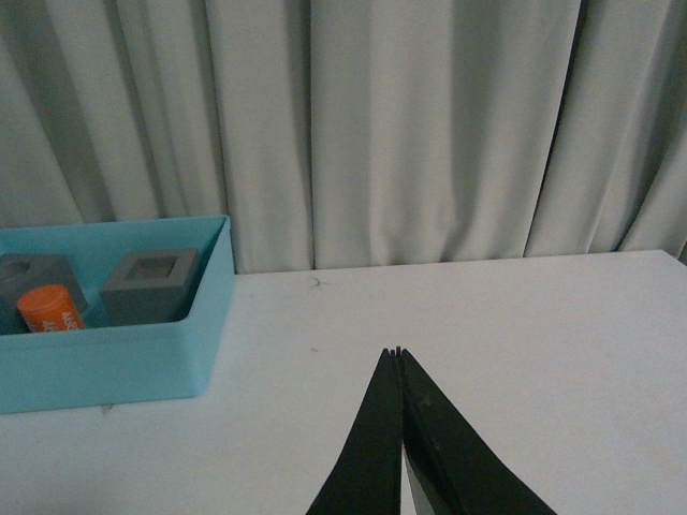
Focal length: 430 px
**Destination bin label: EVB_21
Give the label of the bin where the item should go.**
The item should go in the bin labelled EVB_21.

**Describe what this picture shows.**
A white table in front of pale grey curtains holds a blue open bin with grey blocks and an orange cylinder inside, while dark pointed gripper fingers reach in from the bottom.

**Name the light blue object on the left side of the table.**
An open bin

**Is distance camera to pixel [634, 187] smaller than 30 centimetres? (Y/N)**
N

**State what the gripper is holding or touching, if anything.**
The gripper isn't holding anything.

**Would you say pixel [59, 258] or the box @ [108, 366] is farther from the camera?**
pixel [59, 258]

